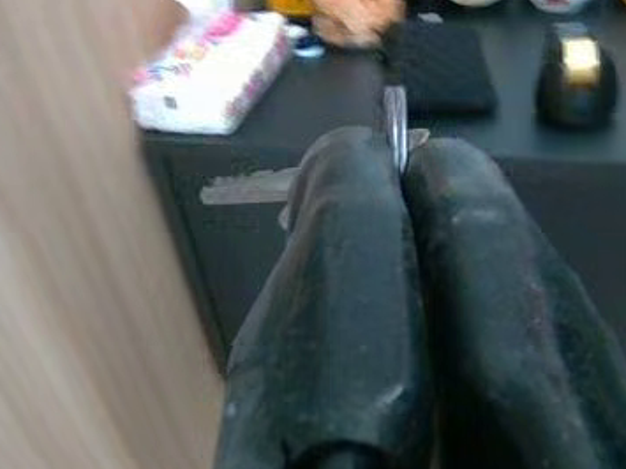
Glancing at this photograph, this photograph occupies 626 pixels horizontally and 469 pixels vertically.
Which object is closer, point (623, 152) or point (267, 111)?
point (623, 152)

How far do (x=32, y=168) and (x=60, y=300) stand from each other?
11.8 centimetres

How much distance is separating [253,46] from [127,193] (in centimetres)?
18.8

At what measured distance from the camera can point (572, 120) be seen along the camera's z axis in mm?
597

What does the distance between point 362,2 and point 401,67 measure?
132mm

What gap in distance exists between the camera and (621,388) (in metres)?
0.067

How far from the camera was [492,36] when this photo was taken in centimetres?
76.7

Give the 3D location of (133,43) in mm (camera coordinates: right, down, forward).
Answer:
(-169, -182, 678)

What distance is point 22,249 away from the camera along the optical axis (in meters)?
0.577

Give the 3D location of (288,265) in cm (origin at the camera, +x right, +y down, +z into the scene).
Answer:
(-0.2, 0.3, 6.7)

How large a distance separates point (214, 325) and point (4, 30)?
40.8cm

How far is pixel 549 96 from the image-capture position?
600mm

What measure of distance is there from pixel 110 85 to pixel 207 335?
1.079 feet

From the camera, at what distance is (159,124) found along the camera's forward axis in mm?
679

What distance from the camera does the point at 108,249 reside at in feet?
2.210

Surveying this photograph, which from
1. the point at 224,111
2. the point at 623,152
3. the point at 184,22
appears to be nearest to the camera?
the point at 623,152

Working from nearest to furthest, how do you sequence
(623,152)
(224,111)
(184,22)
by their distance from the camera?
(623,152) < (224,111) < (184,22)

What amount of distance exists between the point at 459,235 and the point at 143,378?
717 millimetres

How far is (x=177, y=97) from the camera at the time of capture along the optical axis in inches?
25.62

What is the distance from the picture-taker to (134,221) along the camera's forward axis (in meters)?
0.707

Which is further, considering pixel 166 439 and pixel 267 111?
pixel 166 439

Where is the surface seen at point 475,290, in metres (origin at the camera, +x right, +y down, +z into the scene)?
(0.014, 0.005, 0.062)
